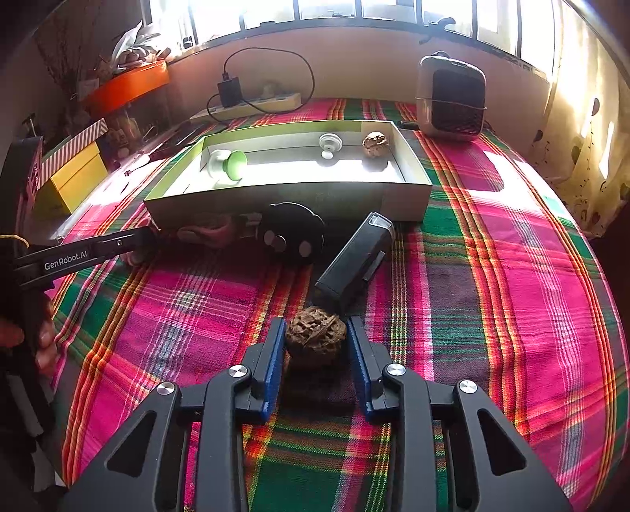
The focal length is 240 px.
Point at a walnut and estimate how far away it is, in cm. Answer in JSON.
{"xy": [315, 336], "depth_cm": 10.3}
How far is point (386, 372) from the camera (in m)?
0.076
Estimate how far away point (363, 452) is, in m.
0.085
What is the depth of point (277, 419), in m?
0.099
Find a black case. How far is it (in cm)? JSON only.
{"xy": [354, 260], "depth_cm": 12.7}
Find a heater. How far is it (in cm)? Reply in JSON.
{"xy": [453, 99], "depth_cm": 23.9}
